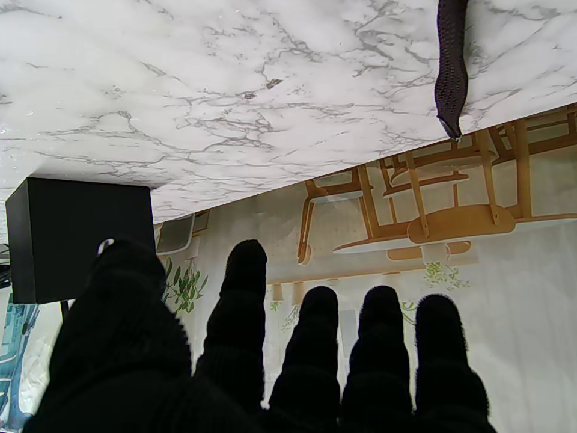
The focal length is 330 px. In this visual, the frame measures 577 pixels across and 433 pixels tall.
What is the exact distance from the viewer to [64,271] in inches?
15.66

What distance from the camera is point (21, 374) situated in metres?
2.116

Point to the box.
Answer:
(76,234)

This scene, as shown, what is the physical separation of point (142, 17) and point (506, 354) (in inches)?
25.62

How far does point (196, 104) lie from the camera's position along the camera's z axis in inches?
10.51

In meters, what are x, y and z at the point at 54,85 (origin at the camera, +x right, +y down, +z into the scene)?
(-0.151, -0.085, 0.219)

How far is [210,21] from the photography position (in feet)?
0.589

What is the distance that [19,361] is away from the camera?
2.158 m

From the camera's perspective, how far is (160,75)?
22.3 centimetres

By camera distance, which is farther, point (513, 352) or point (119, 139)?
point (513, 352)

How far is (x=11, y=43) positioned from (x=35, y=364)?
8.426 feet

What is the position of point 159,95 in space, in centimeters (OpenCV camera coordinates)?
(-9.4, -8.8, 24.6)

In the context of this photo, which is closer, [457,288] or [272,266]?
[457,288]

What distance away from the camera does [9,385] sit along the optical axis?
218.8cm

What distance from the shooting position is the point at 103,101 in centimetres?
24.5

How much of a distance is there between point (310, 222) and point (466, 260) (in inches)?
12.72

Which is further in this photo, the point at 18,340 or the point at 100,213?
the point at 18,340

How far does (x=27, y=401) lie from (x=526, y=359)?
8.868 feet
